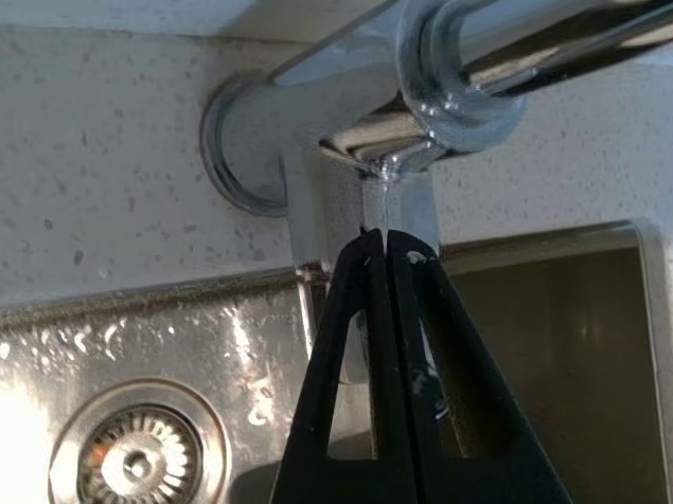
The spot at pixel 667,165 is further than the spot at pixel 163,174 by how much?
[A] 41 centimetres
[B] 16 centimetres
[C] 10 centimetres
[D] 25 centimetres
B
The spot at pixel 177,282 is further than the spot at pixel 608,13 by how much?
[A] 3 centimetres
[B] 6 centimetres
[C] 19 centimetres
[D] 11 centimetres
D
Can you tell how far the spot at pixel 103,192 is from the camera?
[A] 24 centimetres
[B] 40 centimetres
A
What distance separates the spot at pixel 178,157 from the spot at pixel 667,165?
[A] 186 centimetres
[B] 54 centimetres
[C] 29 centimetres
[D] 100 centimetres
C
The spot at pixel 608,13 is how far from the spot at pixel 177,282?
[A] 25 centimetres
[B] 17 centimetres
B
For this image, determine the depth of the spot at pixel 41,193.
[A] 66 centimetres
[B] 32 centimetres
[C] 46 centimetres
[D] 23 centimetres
D
